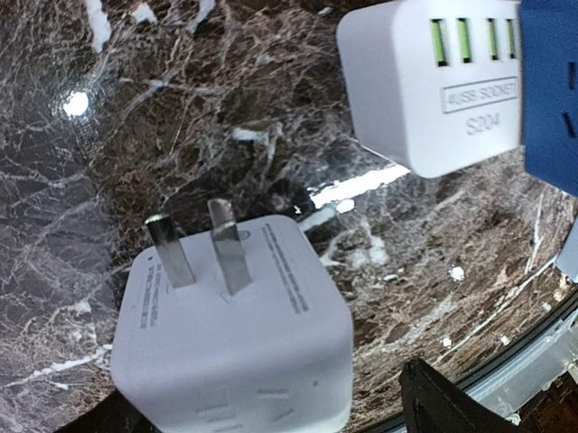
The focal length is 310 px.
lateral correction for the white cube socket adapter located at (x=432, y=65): right
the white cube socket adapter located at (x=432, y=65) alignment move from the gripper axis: right: 3.4 cm; up: 9.5 cm
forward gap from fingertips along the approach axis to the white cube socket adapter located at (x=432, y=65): 1.1 cm
